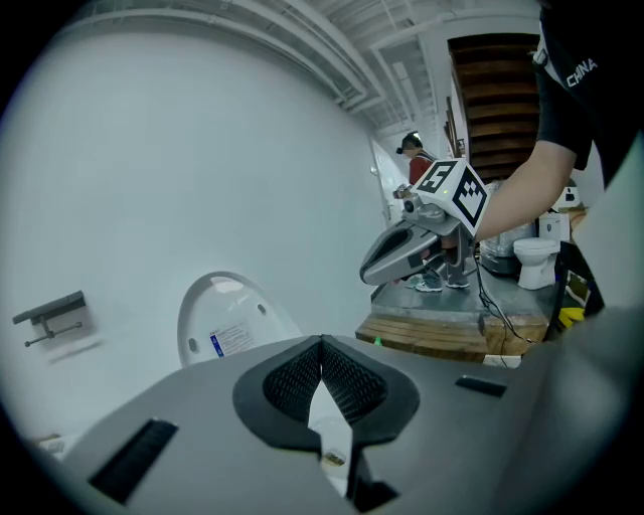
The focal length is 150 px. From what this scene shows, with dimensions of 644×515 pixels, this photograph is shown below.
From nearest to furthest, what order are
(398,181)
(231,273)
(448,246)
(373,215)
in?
(448,246)
(231,273)
(373,215)
(398,181)

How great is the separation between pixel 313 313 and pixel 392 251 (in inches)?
32.64

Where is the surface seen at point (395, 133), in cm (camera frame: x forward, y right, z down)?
(210.6, 133.4, -223.1)

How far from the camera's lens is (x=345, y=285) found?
1.19m

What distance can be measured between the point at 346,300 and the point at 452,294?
1145 millimetres

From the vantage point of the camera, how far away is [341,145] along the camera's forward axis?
1.29m

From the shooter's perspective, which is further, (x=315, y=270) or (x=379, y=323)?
(x=379, y=323)

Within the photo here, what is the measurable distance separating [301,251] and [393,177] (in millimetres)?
2792

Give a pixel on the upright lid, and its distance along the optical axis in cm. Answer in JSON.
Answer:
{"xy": [226, 322], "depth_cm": 45.2}

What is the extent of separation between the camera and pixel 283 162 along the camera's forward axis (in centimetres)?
78.9

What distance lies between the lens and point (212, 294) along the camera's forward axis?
439 mm

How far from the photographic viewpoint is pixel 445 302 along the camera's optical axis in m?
1.20

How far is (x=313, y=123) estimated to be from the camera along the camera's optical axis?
3.298ft

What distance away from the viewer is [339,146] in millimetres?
1264

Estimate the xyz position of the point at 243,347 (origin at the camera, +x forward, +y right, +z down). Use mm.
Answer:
(468, -282, 324)

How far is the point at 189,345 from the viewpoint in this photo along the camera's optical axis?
1.095 feet

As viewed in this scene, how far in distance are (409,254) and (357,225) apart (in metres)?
1.30

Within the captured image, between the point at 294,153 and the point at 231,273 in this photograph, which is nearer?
the point at 231,273
